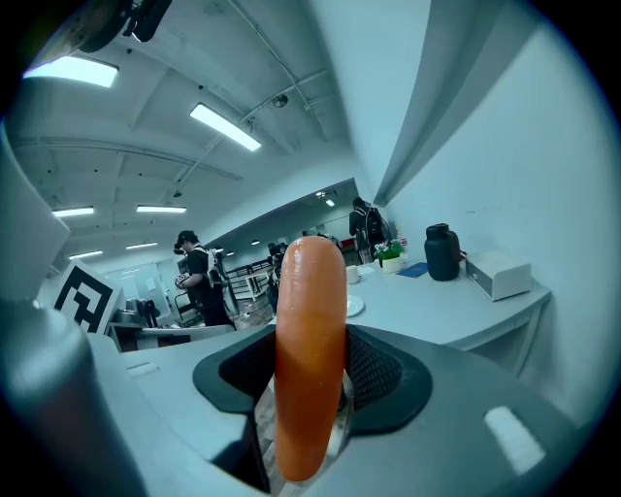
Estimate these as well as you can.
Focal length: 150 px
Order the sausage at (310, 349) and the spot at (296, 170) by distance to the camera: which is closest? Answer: The sausage at (310, 349).
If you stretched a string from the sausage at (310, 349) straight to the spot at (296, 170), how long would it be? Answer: Approx. 3.45 meters.
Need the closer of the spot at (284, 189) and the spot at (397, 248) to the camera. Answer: The spot at (397, 248).
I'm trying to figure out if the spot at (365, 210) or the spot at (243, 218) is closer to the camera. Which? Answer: The spot at (365, 210).
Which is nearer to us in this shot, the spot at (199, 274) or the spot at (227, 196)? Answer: The spot at (199, 274).
